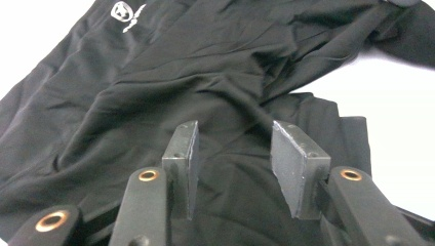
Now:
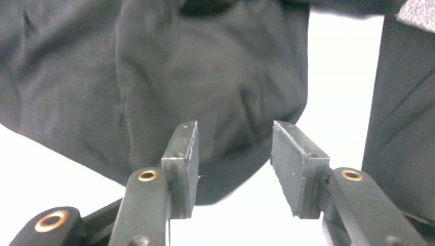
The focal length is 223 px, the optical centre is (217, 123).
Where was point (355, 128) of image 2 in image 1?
out of view
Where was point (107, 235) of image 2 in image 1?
on the gripper
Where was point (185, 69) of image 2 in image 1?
[233, 210]
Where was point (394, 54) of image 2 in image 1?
out of view
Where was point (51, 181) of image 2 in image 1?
out of view
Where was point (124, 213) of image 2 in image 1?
on the gripper
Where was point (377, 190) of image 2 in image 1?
on the gripper
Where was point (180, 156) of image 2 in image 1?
moved
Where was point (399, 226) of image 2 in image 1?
on the gripper
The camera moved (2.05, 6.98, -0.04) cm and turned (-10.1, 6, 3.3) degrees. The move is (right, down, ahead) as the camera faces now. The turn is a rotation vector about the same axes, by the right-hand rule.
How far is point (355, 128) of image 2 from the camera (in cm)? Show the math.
Same point in image 1: out of view, so can't triangulate
Estimated depth ≈ 14.6 cm
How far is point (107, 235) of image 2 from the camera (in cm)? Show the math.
Same point in image 1: it moves with the camera, so can't triangulate
Estimated depth ≈ 6.0 cm
